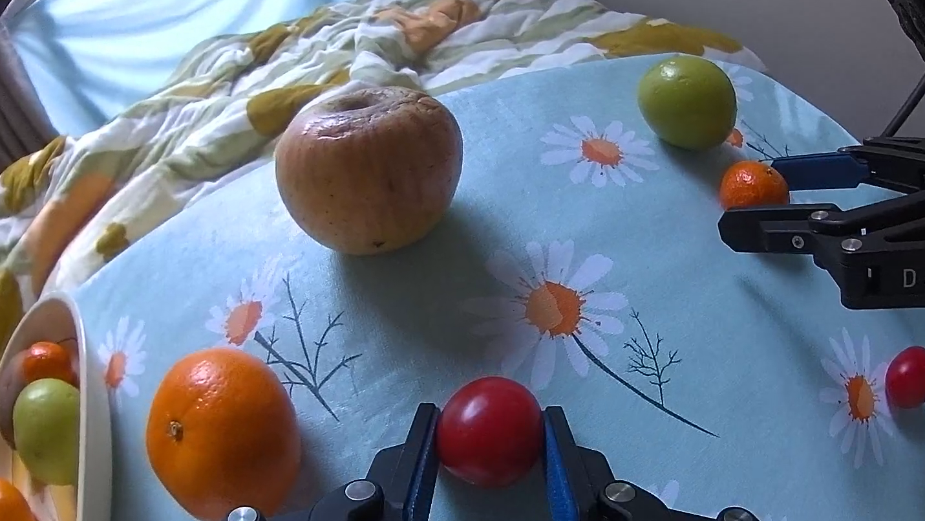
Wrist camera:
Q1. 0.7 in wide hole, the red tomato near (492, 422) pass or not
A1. nope

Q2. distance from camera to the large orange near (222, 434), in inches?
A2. Depth: 3.5 in.

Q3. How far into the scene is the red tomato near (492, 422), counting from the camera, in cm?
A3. Roughly 10.4 cm from the viewpoint.

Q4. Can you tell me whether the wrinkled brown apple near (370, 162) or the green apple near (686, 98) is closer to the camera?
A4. Closer: the wrinkled brown apple

